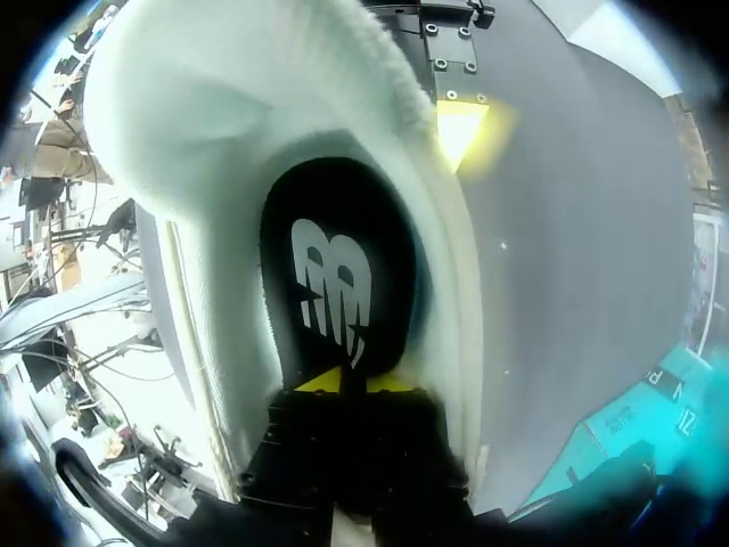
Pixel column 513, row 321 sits 12 cm from the camera.
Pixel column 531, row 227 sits 10 cm from the camera.
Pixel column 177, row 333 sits 16 cm from the camera.
